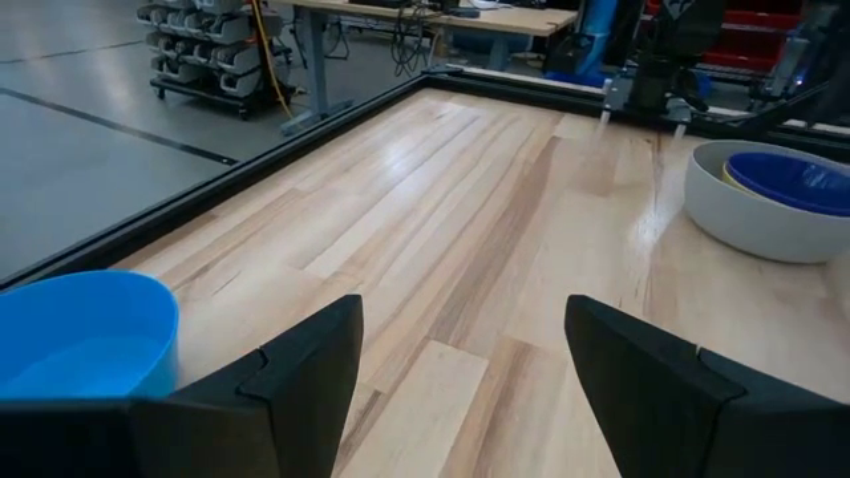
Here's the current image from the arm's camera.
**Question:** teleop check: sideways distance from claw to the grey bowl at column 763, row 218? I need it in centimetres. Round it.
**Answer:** Right: 27 centimeters.

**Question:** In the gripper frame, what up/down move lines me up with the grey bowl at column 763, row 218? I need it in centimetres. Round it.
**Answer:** Down: 5 centimeters.

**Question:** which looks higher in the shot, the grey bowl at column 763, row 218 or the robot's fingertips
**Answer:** The grey bowl at column 763, row 218.

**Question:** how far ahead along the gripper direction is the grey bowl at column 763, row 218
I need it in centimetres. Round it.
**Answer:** About 25 centimeters.

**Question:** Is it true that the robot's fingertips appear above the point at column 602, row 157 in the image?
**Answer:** No.

